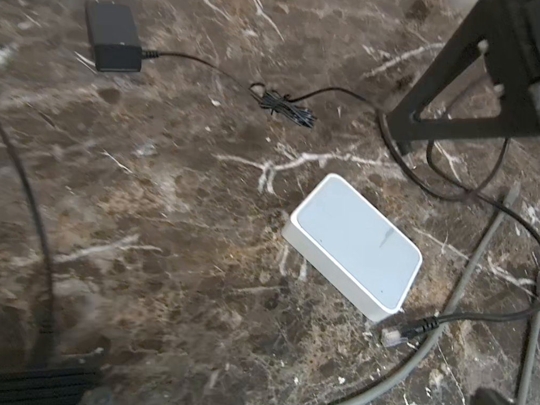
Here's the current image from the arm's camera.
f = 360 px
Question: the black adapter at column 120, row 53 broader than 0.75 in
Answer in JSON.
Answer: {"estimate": true}

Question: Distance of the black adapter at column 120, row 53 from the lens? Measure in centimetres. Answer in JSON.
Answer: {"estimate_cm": 29.8}

